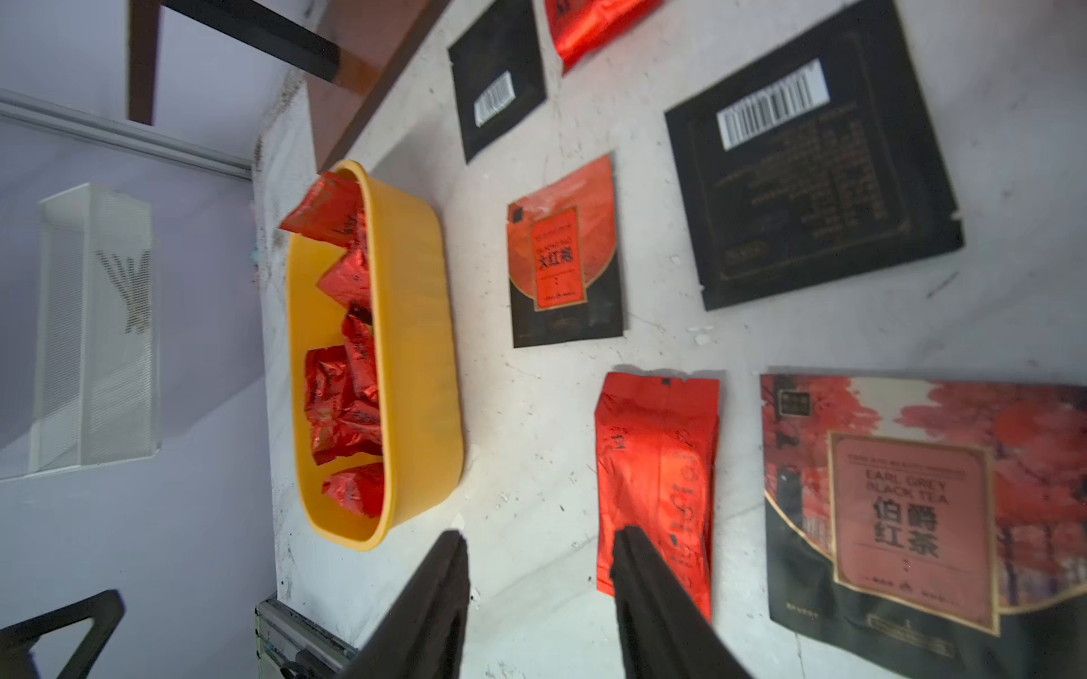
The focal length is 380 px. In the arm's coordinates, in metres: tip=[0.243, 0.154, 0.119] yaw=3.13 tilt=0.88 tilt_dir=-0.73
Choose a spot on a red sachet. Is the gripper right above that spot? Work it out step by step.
Red sachet: pixel (658, 465)
Going straight down, the gripper lands at: (681, 472)
Gap right in the image ~ -0.010 m
Gap up in the image ~ 0.002 m
Image right, in the arm's axes = (cos(yaw), sin(yaw)) = (cos(3.13), sin(3.13)) = (-1.000, 0.012)
Image up, in the arm's axes = (-sin(yaw), cos(yaw)) = (-0.012, -1.000)
Move = gap right * image right + gap up * image up = -0.010 * (-1.000, 0.012) + 0.002 * (-0.012, -1.000) = (0.010, -0.002) m
Target = tip + move = (0.243, 0.154) + (0.010, -0.002) = (0.253, 0.152) m
Distance to move = sqrt(0.010**2 + (-0.002)**2) = 0.010 m
Lined up (within 0.02 m)? 0.010 < 0.02, so yes
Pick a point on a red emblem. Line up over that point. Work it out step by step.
Red emblem: pixel (912, 500)
Going straight down, the gripper lands at: (681, 472)
Gap right in the image ~ 0.069 m
Gap up in the image ~ 0.003 m
Image right, in the arm's axes = (cos(yaw), sin(yaw)) = (cos(3.13), sin(3.13)) = (-1.000, 0.012)
Image up, in the arm's axes = (-sin(yaw), cos(yaw)) = (-0.012, -1.000)
Move = gap right * image right + gap up * image up = 0.069 * (-1.000, 0.012) + 0.003 * (-0.012, -1.000) = (-0.069, -0.002) m
Target = tip + move = (0.243, 0.154) + (-0.069, -0.002) = (0.174, 0.152) m
Distance to move = sqrt((-0.069)**2 + (-0.002)**2) = 0.069 m
Lined up before moving (within 0.02 m)? 0.069 >= 0.02, so no
